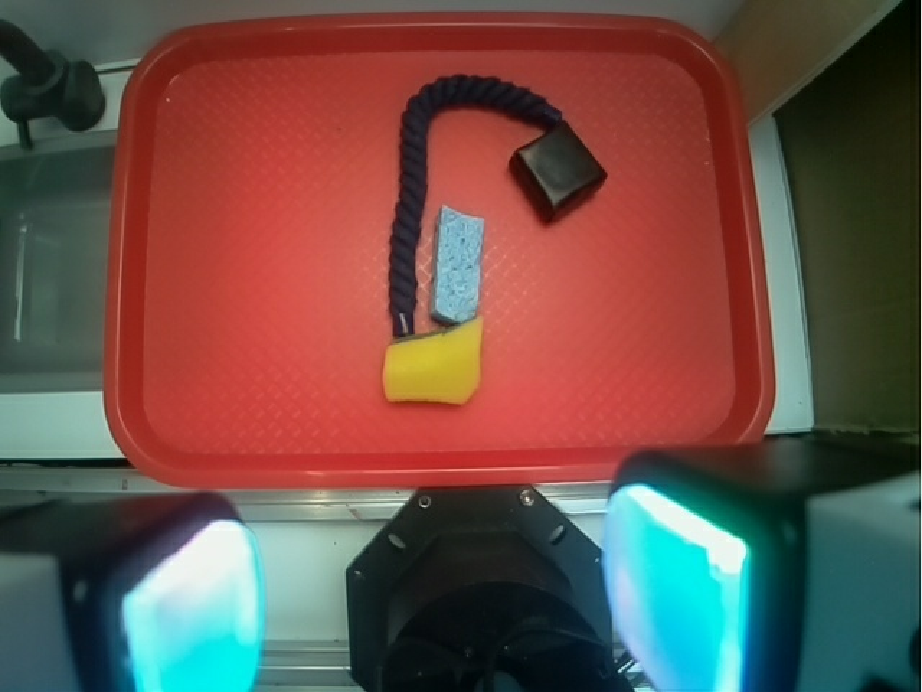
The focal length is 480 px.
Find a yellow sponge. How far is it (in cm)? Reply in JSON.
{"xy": [432, 362], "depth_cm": 28.8}
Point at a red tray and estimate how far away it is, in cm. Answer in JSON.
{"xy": [260, 258], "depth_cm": 30.3}
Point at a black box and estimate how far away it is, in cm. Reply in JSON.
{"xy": [555, 169], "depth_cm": 29.3}
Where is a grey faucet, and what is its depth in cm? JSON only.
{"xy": [42, 81], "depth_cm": 27.6}
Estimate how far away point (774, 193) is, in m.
0.317
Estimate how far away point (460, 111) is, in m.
0.315
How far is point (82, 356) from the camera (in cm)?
30.4
